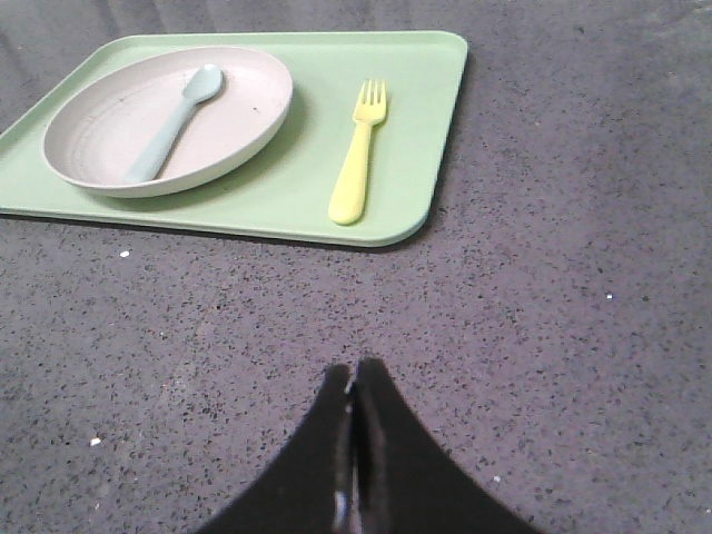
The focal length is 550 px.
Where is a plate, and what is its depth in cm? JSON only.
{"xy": [100, 132], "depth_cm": 45.8}
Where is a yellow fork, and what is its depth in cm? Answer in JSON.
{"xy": [347, 203], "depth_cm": 35.6}
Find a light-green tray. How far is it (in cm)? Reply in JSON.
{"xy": [273, 197], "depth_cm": 38.1}
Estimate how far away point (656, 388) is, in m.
0.252
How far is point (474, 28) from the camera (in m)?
0.519
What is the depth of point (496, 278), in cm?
30.8
